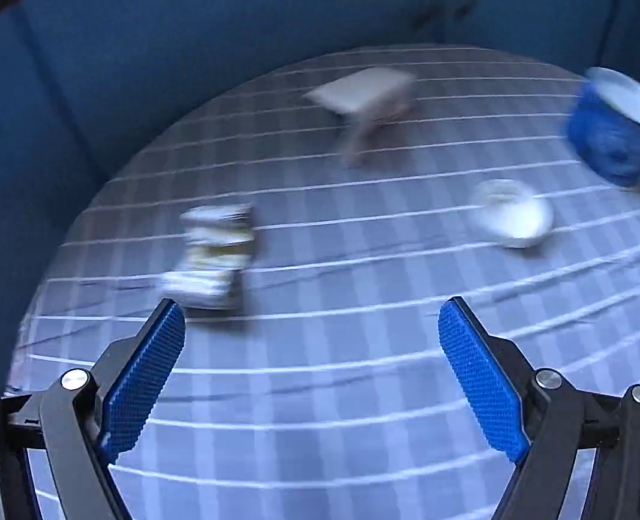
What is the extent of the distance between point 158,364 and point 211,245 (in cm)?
9.5

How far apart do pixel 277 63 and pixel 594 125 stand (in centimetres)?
24.9

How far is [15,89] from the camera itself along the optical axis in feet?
0.535

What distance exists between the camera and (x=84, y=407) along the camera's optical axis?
65 mm

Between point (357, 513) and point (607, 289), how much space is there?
0.543ft

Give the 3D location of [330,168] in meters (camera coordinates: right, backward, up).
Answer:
(0.006, -0.213, 0.053)

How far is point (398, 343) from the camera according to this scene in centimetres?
15.7

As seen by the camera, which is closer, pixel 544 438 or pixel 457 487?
pixel 544 438

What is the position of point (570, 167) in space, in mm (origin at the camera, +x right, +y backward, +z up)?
(170, -203, 57)

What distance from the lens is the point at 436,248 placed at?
7.09 inches

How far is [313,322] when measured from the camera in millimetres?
165

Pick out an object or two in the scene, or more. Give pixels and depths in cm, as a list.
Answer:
- white box [367,102]: 19.4 cm
- blurred crumpled printed wrapper [213,264]: 17.5 cm

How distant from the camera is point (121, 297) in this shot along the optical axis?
17.5 centimetres

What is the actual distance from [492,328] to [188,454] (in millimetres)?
144

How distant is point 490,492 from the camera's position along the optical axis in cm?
11.9

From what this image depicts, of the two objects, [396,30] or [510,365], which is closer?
[510,365]

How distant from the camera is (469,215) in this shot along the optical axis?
19.0cm

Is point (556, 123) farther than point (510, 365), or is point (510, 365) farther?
point (556, 123)
